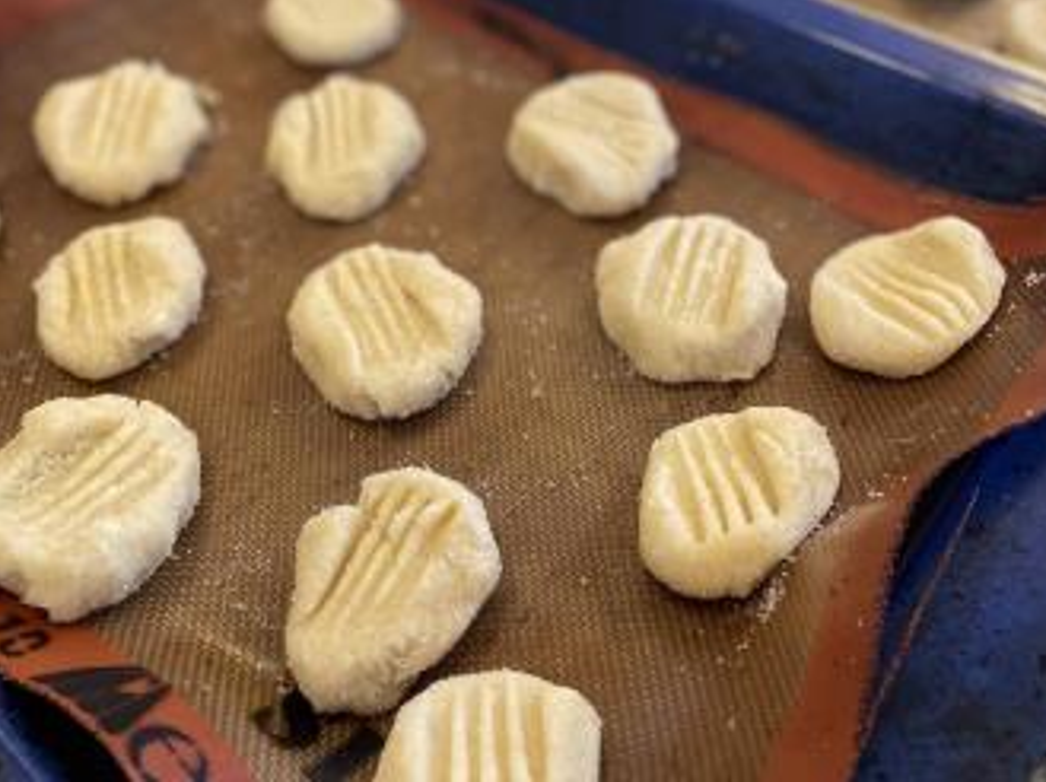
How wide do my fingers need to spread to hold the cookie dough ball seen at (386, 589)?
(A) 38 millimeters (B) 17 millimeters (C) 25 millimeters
A

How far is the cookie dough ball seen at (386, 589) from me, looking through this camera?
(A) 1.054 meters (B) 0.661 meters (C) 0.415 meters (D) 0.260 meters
C

